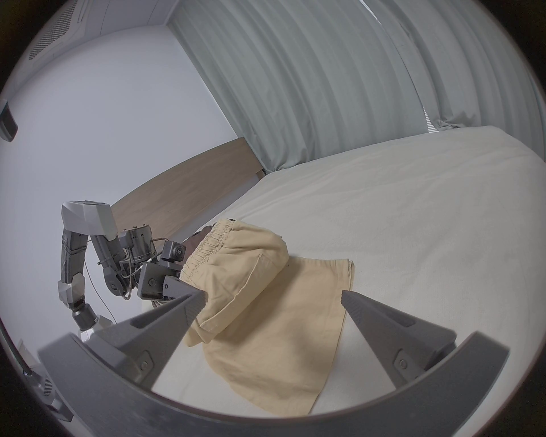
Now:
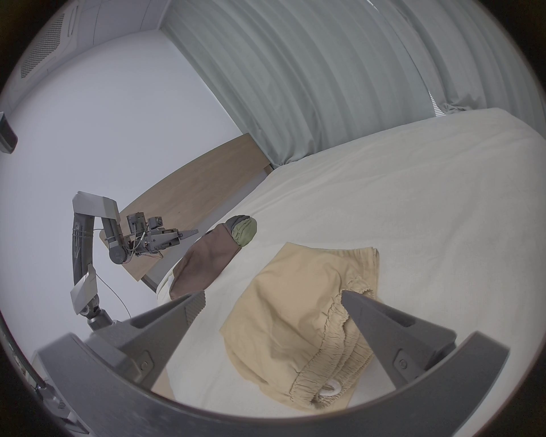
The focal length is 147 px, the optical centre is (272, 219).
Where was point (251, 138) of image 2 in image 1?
[246, 143]
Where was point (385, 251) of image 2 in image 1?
[360, 264]
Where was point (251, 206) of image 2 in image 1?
[239, 211]
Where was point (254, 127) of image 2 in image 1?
[250, 132]
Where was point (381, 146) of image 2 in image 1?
[370, 159]
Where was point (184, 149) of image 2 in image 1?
[179, 149]
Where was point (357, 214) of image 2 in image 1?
[339, 226]
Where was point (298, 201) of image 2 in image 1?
[285, 209]
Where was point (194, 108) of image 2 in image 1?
[192, 108]
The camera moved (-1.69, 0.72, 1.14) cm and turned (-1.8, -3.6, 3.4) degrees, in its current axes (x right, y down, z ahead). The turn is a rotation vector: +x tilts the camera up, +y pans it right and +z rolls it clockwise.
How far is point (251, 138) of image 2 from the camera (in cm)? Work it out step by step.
Match in image 1: (246, 143)
Lens distortion: too large to triangulate
Estimated depth ≈ 136.1 cm
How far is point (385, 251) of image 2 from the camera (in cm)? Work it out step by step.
Match in image 1: (360, 264)
Lens distortion: too large to triangulate
Estimated depth ≈ 21.0 cm
